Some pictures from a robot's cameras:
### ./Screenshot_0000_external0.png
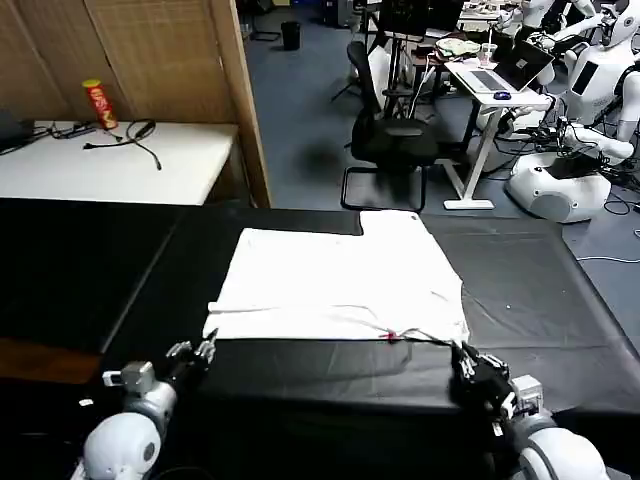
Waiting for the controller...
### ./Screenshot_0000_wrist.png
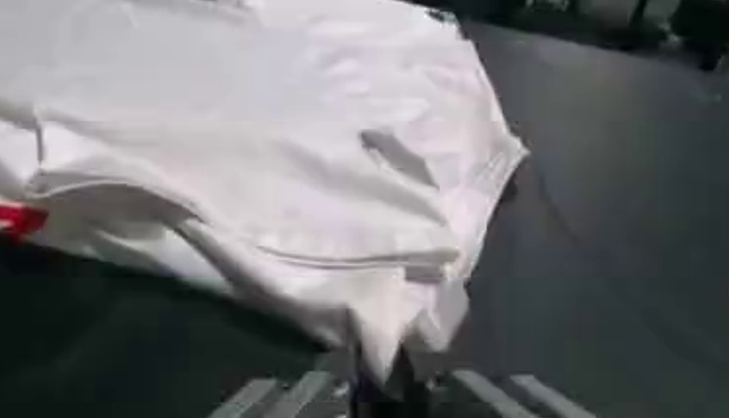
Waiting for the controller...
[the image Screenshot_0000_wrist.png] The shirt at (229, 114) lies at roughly 35.9 centimeters from the camera.
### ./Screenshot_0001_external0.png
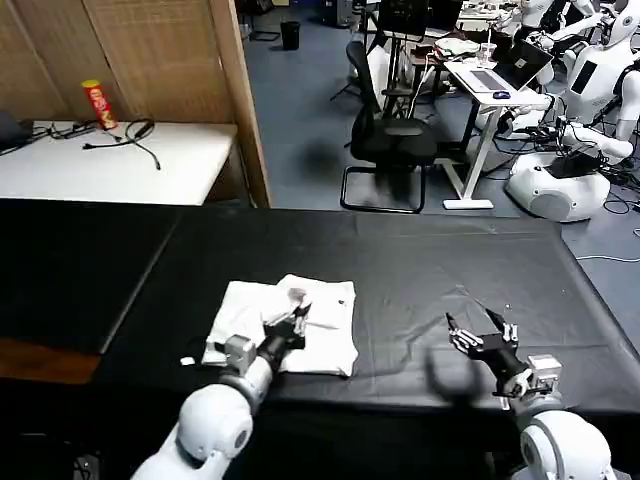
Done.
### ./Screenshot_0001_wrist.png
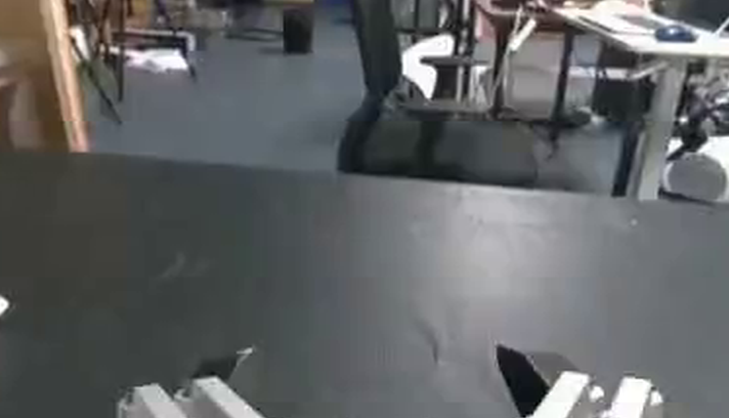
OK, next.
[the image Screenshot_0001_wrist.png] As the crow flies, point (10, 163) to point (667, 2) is 180.0 centimeters.
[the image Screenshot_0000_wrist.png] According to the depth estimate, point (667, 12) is 363.6 centimeters from the camera.
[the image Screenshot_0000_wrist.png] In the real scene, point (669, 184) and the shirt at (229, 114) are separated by 26.4 centimeters, point to point.
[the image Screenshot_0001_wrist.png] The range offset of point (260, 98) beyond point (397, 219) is 349.9 centimeters.
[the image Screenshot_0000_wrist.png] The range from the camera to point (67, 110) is 33.7 centimeters.
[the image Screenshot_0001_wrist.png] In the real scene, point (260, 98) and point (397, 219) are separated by 363.8 centimeters, point to point.
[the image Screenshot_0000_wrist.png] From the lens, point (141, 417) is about 20.2 centimeters away.
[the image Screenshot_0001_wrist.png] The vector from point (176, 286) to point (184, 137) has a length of 301.1 centimeters.
